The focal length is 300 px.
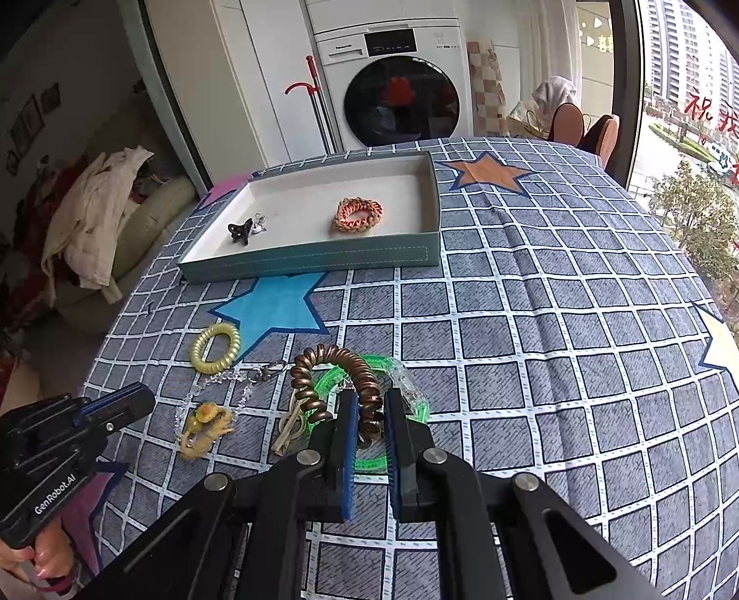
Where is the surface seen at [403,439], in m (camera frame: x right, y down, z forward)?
(0.010, 0.041, 0.082)

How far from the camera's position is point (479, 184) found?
1.179 feet

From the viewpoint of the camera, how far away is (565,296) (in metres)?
0.215

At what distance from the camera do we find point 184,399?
21.1cm

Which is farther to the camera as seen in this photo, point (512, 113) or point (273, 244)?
point (512, 113)

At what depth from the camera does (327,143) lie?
1.069 meters

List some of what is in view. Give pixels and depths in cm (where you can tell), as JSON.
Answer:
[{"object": "green bangle", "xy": [398, 368]}, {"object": "yellow charm", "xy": [205, 416], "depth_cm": 18.7}, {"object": "brown spiral hair tie", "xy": [327, 368]}]

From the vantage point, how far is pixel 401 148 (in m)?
0.499

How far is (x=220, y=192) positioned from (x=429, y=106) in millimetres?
996

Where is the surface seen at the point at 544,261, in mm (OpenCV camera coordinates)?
(161, -39, 244)

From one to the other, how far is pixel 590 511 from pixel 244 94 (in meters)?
1.286

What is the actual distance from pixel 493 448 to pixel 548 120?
1.032 metres

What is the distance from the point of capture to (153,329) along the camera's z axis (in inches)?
11.34

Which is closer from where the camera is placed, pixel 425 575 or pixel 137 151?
pixel 425 575

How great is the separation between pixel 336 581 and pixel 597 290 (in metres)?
0.293

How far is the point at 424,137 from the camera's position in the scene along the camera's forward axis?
1.198 m

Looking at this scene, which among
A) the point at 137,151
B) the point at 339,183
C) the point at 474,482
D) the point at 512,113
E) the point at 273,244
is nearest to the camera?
the point at 474,482

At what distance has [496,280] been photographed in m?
0.240
